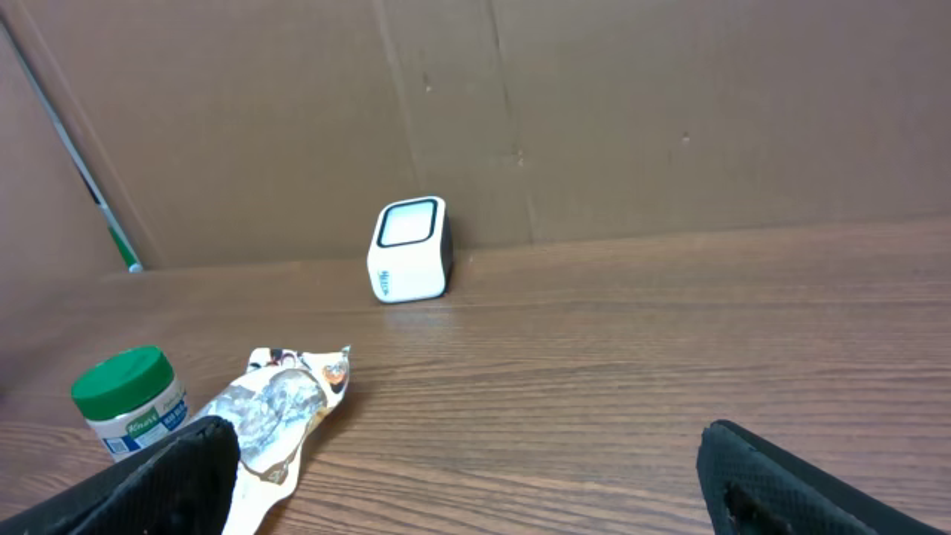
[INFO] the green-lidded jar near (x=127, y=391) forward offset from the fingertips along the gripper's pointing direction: 22 centimetres
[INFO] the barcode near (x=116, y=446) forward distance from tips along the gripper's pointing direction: 21 centimetres
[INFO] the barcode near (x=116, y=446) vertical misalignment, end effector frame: down 22 centimetres
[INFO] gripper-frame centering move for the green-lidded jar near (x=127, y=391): left 27 centimetres; down 17 centimetres
